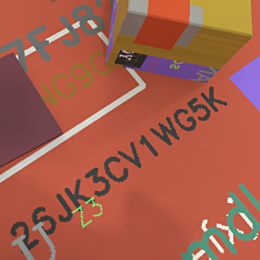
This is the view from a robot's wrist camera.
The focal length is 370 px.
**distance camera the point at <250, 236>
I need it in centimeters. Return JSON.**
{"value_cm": 20.7}

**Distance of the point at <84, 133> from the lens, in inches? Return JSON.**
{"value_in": 7.9}

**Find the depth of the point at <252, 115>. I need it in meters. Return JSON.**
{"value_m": 0.234}

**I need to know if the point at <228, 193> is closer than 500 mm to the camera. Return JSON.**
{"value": true}

